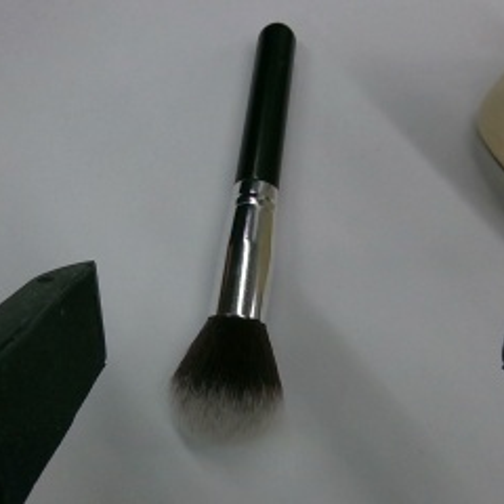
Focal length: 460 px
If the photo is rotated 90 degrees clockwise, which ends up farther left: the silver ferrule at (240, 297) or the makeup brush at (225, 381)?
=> The makeup brush.
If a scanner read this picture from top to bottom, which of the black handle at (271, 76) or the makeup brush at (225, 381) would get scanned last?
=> The makeup brush.
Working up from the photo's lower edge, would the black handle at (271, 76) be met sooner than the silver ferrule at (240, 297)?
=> No.
